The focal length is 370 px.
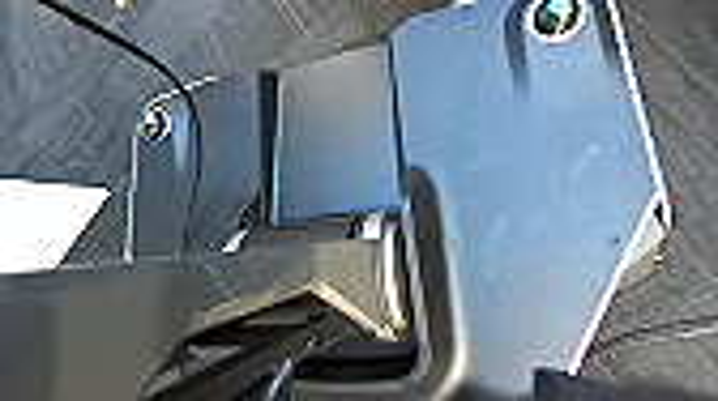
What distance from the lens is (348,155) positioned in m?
0.472

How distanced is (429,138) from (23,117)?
1295 millimetres

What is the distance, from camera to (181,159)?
0.544 m

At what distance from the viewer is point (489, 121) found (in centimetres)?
39.2

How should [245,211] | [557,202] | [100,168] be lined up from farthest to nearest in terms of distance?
[100,168]
[245,211]
[557,202]

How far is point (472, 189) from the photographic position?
1.258 feet

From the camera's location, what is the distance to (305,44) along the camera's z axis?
79.7 cm

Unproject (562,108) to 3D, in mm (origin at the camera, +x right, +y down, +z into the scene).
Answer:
(212, -94, 369)

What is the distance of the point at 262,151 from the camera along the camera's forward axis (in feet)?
1.659

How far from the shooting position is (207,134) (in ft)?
1.763

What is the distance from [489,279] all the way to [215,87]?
1.476 feet

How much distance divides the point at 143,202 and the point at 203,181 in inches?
4.26

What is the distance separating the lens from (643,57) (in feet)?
1.925

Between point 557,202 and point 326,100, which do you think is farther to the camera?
point 326,100

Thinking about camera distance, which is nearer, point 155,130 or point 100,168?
point 155,130

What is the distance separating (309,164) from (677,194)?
554mm

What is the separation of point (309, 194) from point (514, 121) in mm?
252

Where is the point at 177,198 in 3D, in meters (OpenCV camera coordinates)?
(-0.246, -0.008, 0.535)

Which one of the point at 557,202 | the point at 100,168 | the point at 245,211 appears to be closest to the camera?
the point at 557,202

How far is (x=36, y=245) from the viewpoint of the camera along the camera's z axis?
0.862m

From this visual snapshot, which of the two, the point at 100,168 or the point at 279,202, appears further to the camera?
the point at 100,168

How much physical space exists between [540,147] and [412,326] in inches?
8.63

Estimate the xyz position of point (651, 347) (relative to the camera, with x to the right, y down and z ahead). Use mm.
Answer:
(442, 211, 540)
